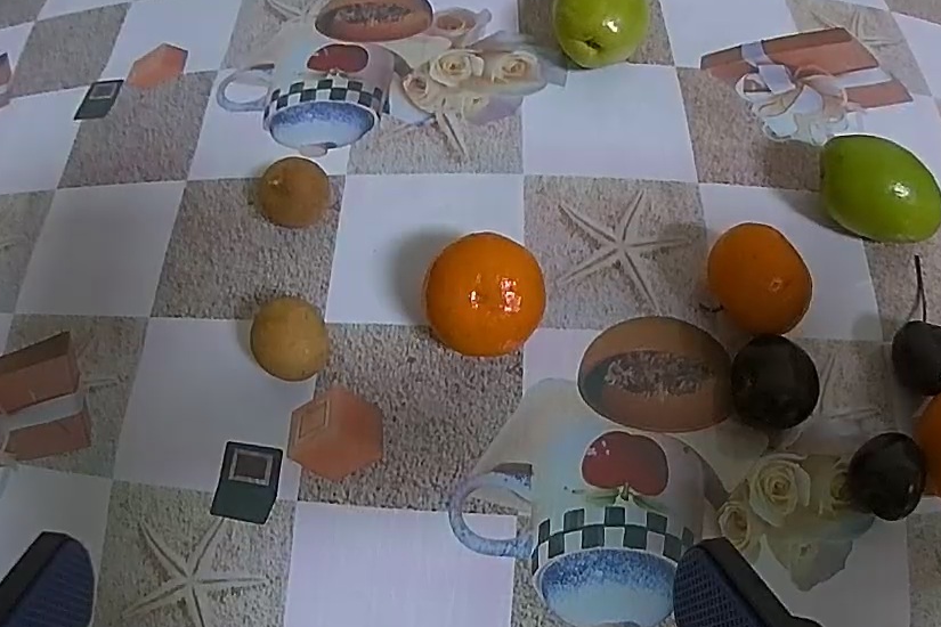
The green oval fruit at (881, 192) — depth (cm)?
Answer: The depth is 19.2 cm.
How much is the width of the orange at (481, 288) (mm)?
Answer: Somewhere near 36 mm.
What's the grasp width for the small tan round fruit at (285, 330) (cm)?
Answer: It's about 2.4 cm across.
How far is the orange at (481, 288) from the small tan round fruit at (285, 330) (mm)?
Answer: roughly 60 mm
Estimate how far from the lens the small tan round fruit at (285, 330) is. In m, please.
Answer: Looks like 0.213 m.
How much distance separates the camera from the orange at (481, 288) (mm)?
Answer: I'd say 200 mm.
